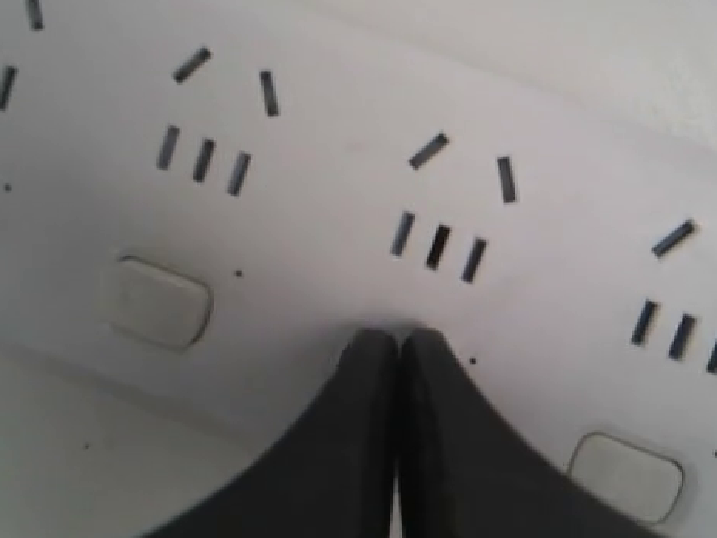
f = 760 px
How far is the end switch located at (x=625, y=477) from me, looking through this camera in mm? 134 millimetres
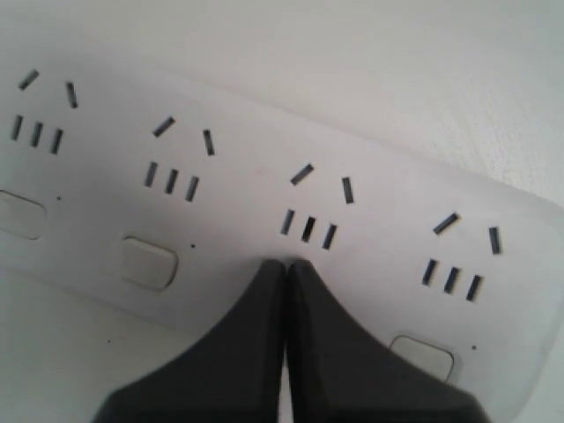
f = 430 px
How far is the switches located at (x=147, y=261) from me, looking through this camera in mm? 131 millimetres
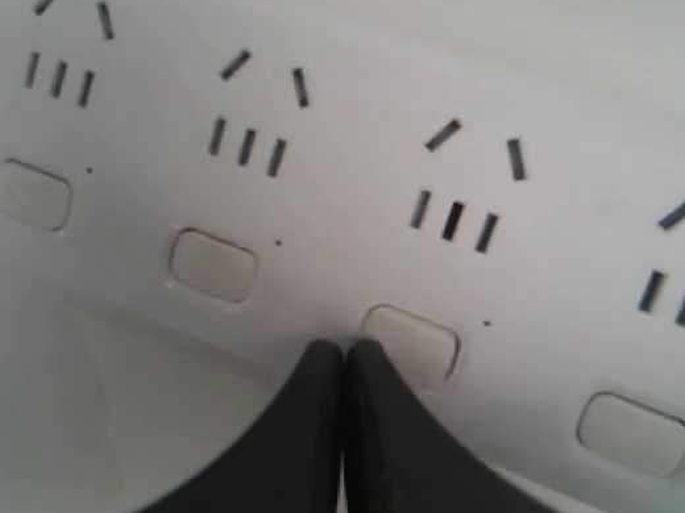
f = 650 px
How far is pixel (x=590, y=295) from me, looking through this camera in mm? 118 millimetres
